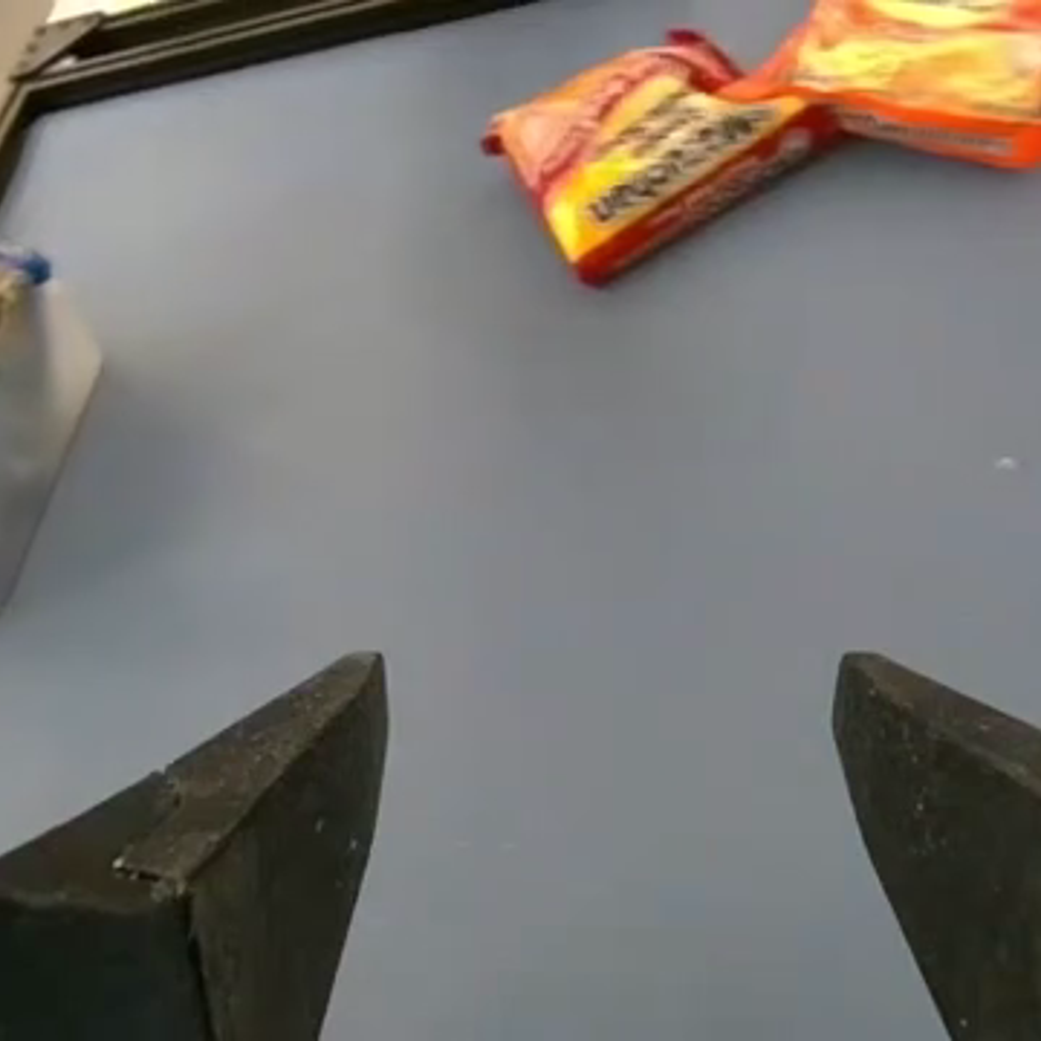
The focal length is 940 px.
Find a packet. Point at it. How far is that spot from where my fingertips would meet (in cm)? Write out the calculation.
Where the fingertips would meet: pixel (615, 693), depth ≈ 11.0 cm
Packet: pixel (631, 148), depth ≈ 41.7 cm
Forward = object depth − fingertip depth = 41.7 − 11.0 = 30.7 cm
Right of the fingertips ≈ 3.6 cm
Down from the fingertips ≈ -18.9 cm
Distance = √(forward² + right² + down²) = √(30.7² + 3.6² + (-18.9)²) = 36.2 cm
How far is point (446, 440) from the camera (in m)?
0.408
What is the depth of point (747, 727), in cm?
31.1
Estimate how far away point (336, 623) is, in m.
0.374
